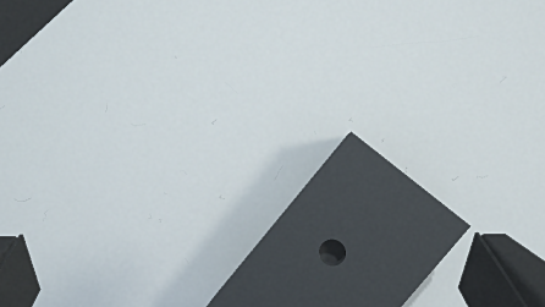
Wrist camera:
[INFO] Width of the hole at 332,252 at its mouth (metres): 0.010 m
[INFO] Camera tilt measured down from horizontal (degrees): 85°
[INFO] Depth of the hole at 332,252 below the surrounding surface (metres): 0.006 m
